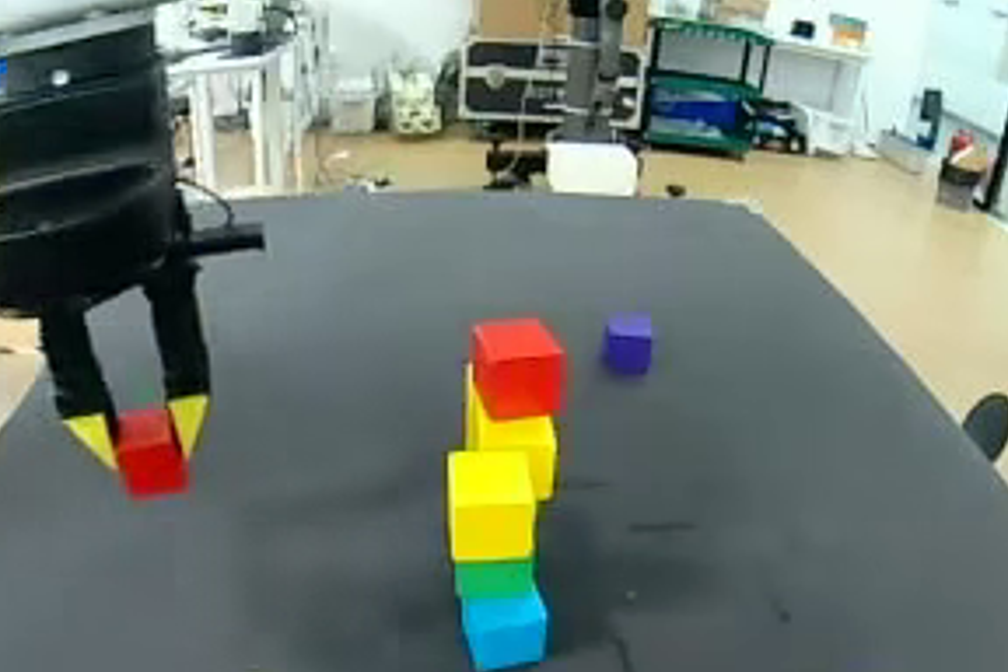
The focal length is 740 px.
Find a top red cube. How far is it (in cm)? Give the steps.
Position in the image: (519, 358)
Edge pixels: (519, 320), (519, 418)
Apparent size = 418 − 320 = 98 px
Physical size ≈ 4.0 cm
Distance from the camera = focal length × physical size ÷ apparent size = 740 × 4.0 ÷ 98 = 30.2 cm
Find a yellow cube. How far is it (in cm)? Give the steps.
Position in the image: (488, 484)
Edge pixels: (491, 453), (491, 558)
Apparent size = 558 − 453 = 105 px
Physical size ≈ 4.0 cm
Distance from the camera = focal length × physical size ÷ apparent size = 740 × 4.0 ÷ 105 = 28.2 cm
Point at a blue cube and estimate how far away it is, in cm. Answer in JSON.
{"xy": [502, 624], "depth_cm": 29.2}
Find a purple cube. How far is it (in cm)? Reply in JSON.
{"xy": [628, 351], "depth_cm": 50.1}
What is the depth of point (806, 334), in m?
0.59
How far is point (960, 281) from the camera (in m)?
2.85
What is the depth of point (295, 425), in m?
0.43
